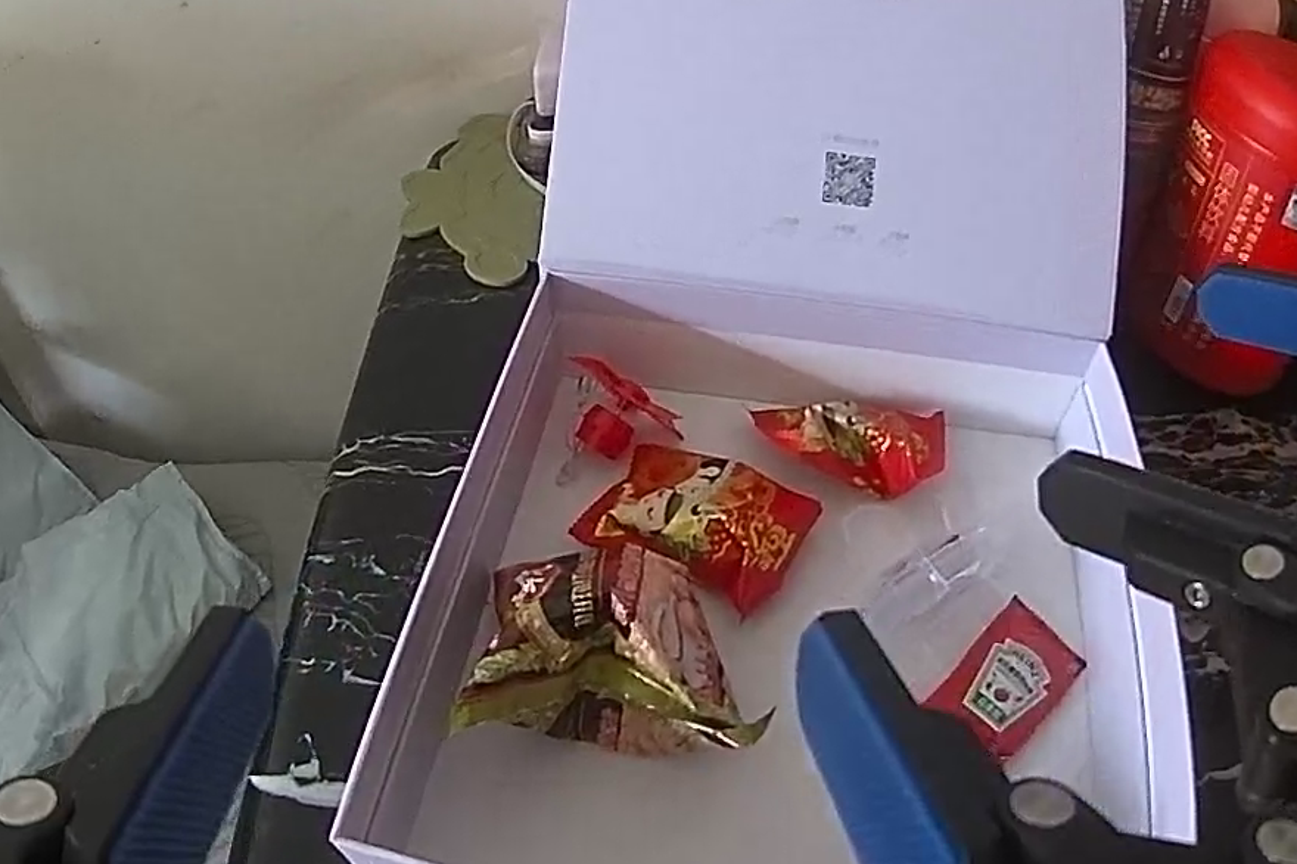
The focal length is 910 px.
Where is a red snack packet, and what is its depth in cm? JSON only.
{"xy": [700, 509], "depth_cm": 29.3}
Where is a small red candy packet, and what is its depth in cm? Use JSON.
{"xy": [1020, 668], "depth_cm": 25.8}
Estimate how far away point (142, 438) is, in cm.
80.9
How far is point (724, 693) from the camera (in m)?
0.24
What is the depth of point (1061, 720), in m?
0.25
